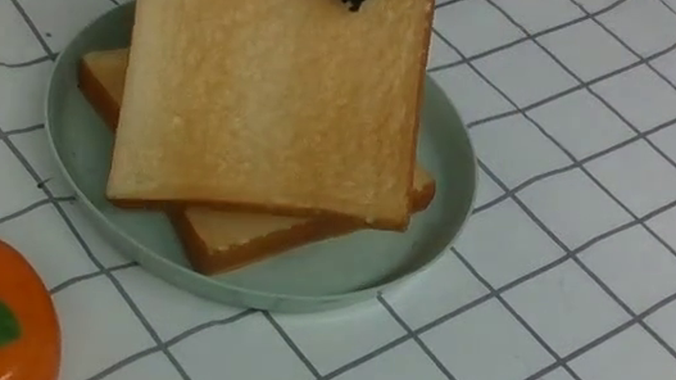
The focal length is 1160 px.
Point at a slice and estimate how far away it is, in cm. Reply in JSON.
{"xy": [276, 77], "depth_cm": 45.3}
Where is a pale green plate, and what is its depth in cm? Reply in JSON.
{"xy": [332, 274], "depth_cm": 47.8}
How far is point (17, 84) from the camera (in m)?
0.52
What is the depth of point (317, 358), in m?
0.46
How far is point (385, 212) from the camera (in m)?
0.45
